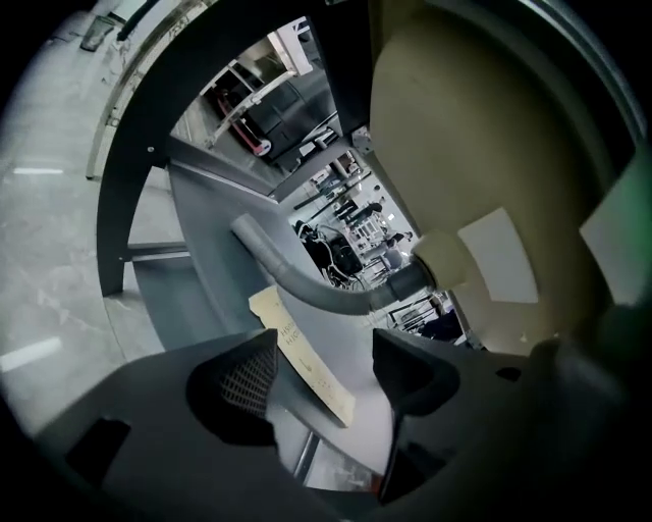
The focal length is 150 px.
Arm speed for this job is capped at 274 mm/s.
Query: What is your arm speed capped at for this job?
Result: 274 mm/s.
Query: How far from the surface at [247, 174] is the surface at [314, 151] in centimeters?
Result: ~109.6 cm
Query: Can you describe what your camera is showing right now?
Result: Through a wide, distorted view, a curved grey pipe joins a beige surface, with a long pale yellowish strip with dark markings lying close to the dark gripper jaws. Flat grey panels and a dark frame surround the pipe, and a shiny pale floor is visible on the left. In the background is a cluttered area with cables and assorted equipment.
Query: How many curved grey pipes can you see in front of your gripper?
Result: There is one curved grey pipe.
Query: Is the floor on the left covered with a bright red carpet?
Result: No, the floor on the left is pale and shiny.
